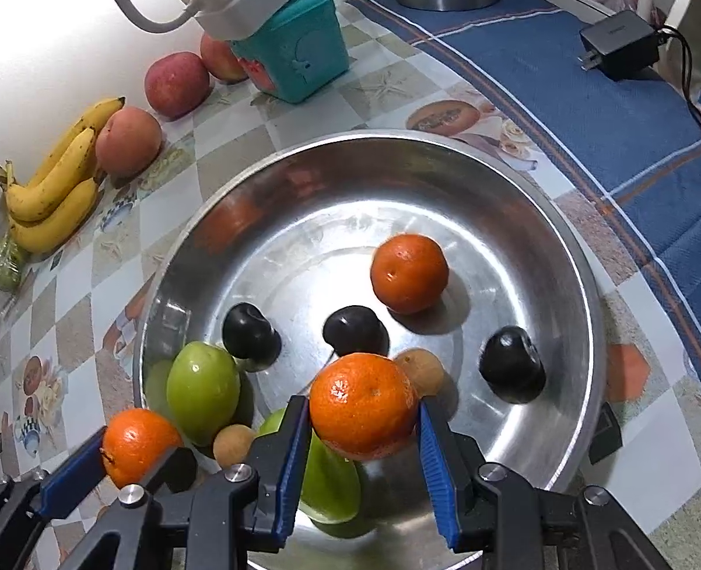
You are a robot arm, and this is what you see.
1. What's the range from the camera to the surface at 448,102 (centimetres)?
22.9 cm
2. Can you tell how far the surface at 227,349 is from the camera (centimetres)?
18.1 cm
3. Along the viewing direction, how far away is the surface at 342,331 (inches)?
6.4 in
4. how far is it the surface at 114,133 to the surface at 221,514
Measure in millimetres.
342 mm
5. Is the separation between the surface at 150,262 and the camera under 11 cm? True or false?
false
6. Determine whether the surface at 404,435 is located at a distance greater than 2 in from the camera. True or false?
true
